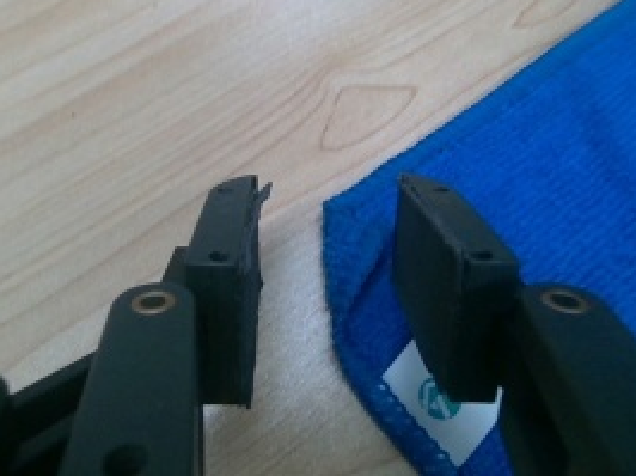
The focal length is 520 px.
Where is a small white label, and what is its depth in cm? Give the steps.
Pixel: (455, 422)
Edges: (396, 358), (485, 435)
Apparent size = √((485 - 396)² + (435 - 358)²) = 118 px
True size ≈ 2.1 cm
Depth = focal length × true size / apparent size = 520 × 2.1 / 118 = 9.3 cm
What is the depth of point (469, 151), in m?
0.12
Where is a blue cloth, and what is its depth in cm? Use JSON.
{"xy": [610, 159], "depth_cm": 12.4}
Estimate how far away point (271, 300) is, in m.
0.11
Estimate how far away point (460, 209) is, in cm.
8.4
